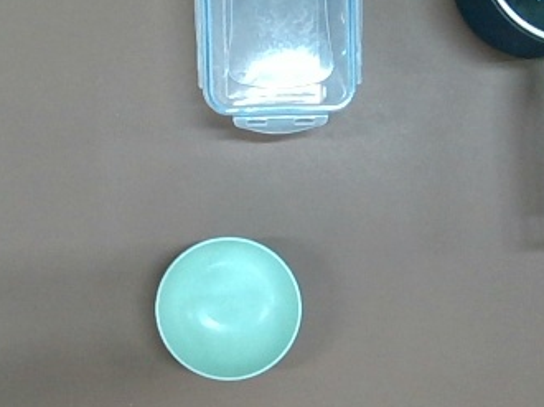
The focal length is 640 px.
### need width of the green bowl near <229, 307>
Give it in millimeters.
Somewhere near 137mm.

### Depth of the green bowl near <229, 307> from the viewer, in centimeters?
I'd say 62.3cm.

